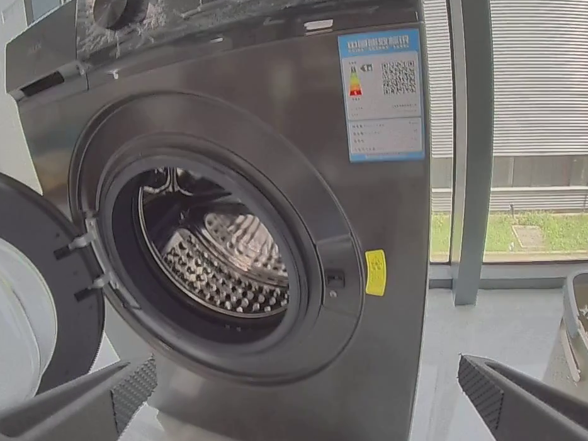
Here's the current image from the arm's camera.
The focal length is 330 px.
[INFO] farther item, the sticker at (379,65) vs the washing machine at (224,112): washing machine
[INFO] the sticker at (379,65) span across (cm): 7
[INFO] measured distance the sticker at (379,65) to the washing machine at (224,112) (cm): 15
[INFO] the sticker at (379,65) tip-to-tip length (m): 0.11
